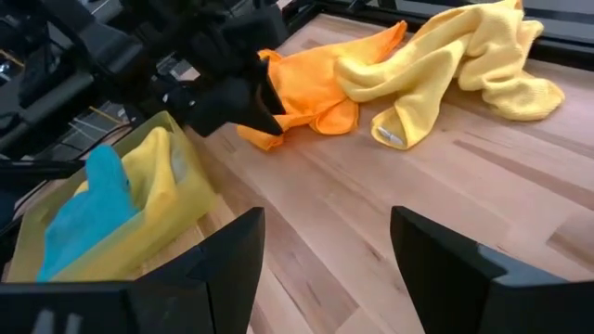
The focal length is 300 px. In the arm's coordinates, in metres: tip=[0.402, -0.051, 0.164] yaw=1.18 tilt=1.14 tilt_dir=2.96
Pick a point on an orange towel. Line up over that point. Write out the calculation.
Orange towel: at (318, 105)
Going straight down, the gripper lands at: (409, 330)
Offset right in the picture ≈ -0.053 m
Offset up in the picture ≈ 0.272 m
Picture right, in the arm's axes = (cos(yaw), sin(yaw)) = (cos(1.18), sin(1.18)) = (0.381, 0.925)
Picture up, in the arm's axes = (-sin(yaw), cos(yaw)) = (-0.925, 0.381)
Move = offset right × picture right + offset up × picture up = -0.053 × (0.381, 0.925) + 0.272 × (-0.925, 0.381) = (-0.272, 0.055) m
Target = tip + move = (0.402, -0.051) + (-0.272, 0.055) = (0.130, 0.004) m
Length of the move = √((-0.272)² + 0.055²) = 0.278 m
Lined up before the move (within 0.02 m)? 0.278 ≥ 0.02, so no
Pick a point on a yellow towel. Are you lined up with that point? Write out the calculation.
Yellow towel: at (469, 45)
Going straight down, the gripper lands at: (409, 330)
Offset right in the picture ≈ 0.127 m
Offset up in the picture ≈ 0.247 m
Picture right, in the arm's axes = (cos(yaw), sin(yaw)) = (cos(1.18), sin(1.18)) = (0.381, 0.925)
Picture up, in the arm's axes = (-sin(yaw), cos(yaw)) = (-0.925, 0.381)
Move = offset right × picture right + offset up × picture up = 0.127 × (0.381, 0.925) + 0.247 × (-0.925, 0.381) = (-0.180, 0.212) m
Target = tip + move = (0.402, -0.051) + (-0.180, 0.212) = (0.222, 0.161) m
Length of the move = √((-0.180)² + 0.212²) = 0.278 m
Lined up (within 0.02 m)? 0.278 ≥ 0.02, so no
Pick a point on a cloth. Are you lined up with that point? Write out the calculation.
Cloth: at (99, 208)
Going straight down, the gripper lands at: (409, 330)
Offset right in the picture ≈ -0.297 m
Offset up in the picture ≈ 0.131 m
Picture right, in the arm's axes = (cos(yaw), sin(yaw)) = (cos(1.18), sin(1.18)) = (0.381, 0.925)
Picture up, in the arm's axes = (-sin(yaw), cos(yaw)) = (-0.925, 0.381)
Move = offset right × picture right + offset up × picture up = -0.297 × (0.381, 0.925) + 0.131 × (-0.925, 0.381) = (-0.234, -0.225) m
Target = tip + move = (0.402, -0.051) + (-0.234, -0.225) = (0.168, -0.276) m
Length of the move = √((-0.234)² + (-0.225)²) = 0.325 m
Lined up (within 0.02 m)? 0.325 ≥ 0.02, so no
